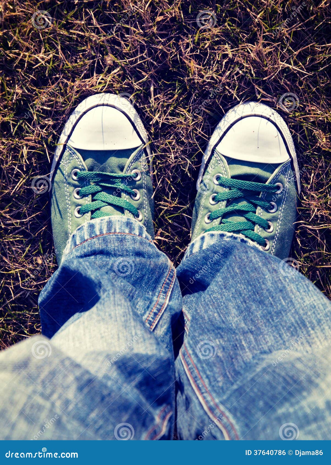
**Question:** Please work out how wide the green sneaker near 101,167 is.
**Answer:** 10.2 cm.

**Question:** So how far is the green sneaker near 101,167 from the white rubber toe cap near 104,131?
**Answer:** 3.7 cm.

